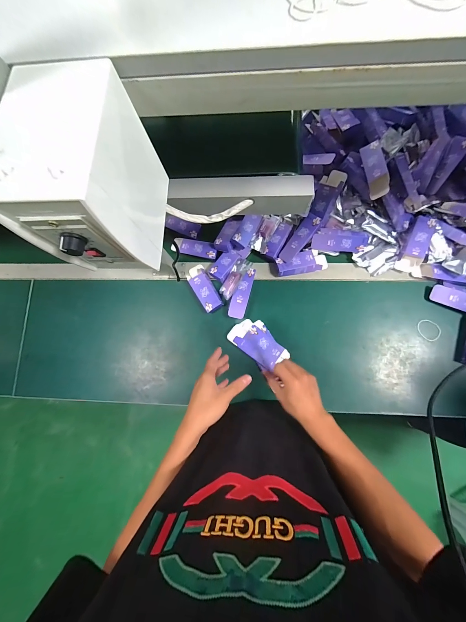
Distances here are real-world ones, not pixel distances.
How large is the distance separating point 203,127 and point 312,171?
12.41 inches

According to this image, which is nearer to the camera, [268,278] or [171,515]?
[171,515]

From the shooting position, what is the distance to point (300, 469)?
353mm

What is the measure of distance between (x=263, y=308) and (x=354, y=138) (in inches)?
21.71

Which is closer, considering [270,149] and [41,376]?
[270,149]

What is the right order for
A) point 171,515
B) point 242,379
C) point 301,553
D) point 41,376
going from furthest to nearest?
point 41,376 > point 242,379 > point 171,515 > point 301,553

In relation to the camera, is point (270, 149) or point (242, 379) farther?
point (270, 149)

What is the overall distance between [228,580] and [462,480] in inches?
60.92

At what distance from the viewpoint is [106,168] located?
21.7 centimetres

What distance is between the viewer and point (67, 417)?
60.82 inches

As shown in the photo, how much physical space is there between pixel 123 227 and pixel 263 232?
0.508 metres

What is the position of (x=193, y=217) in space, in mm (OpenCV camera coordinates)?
(-68, -164, 419)

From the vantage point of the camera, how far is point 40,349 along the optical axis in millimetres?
847

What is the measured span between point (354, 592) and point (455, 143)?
94.9 centimetres

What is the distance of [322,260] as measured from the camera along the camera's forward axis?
0.692 meters

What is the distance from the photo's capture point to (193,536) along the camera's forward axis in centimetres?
27.0

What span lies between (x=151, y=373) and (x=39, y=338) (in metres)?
0.452

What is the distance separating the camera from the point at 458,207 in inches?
23.62

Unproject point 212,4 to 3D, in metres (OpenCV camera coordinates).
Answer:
(-0.019, -0.288, 0.218)

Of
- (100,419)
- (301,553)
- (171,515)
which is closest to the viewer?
(301,553)

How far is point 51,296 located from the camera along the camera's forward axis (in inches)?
33.09

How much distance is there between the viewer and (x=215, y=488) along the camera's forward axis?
325 mm

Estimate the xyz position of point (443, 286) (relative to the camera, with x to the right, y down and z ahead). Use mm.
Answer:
(568, -69, 644)
